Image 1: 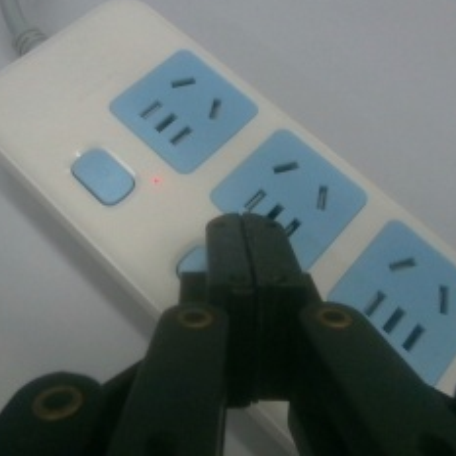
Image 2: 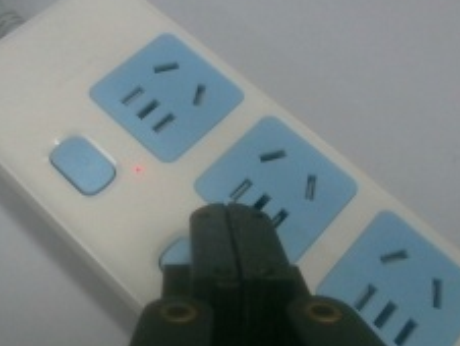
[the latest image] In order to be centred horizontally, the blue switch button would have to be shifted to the right.
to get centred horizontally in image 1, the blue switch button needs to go right.
